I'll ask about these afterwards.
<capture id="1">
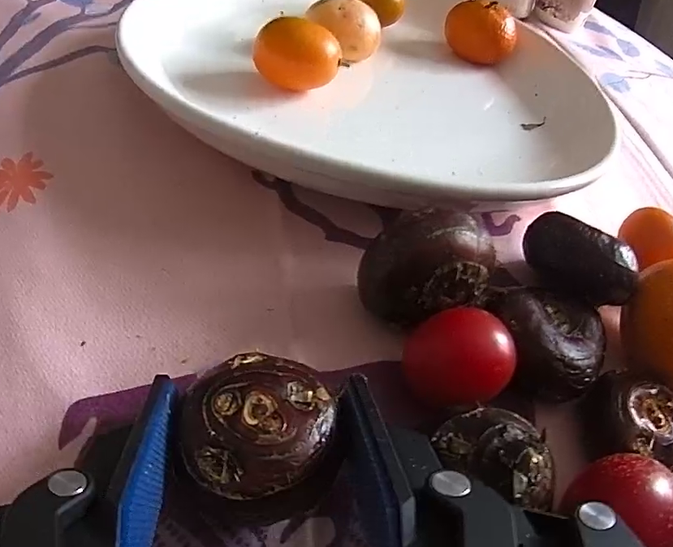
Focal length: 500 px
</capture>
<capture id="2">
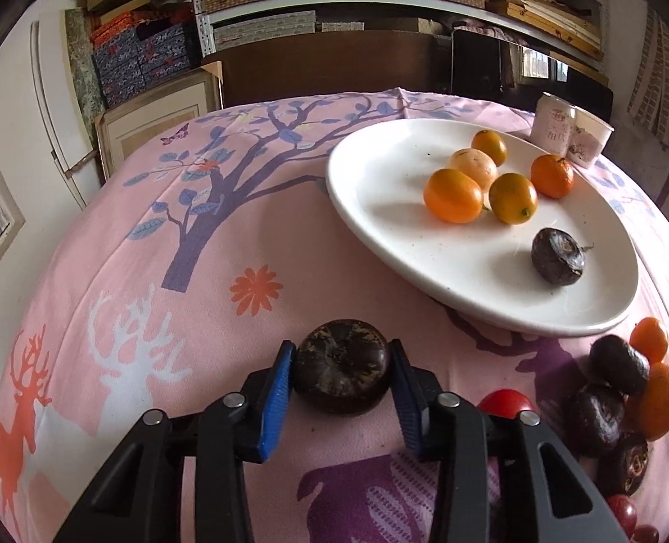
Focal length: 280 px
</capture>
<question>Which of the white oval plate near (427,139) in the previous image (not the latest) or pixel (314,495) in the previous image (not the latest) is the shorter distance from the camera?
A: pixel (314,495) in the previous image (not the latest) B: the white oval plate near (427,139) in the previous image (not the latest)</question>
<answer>A: pixel (314,495) in the previous image (not the latest)</answer>
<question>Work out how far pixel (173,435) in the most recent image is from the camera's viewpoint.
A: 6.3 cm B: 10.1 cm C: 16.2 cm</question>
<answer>A: 6.3 cm</answer>
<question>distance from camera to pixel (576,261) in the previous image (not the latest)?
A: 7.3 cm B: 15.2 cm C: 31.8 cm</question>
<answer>B: 15.2 cm</answer>
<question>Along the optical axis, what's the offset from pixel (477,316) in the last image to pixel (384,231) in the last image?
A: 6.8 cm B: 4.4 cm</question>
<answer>A: 6.8 cm</answer>
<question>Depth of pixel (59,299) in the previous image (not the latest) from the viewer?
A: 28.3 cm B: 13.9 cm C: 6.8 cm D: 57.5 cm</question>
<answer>B: 13.9 cm</answer>
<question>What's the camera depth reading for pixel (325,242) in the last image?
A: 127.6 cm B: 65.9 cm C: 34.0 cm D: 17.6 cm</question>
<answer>D: 17.6 cm</answer>
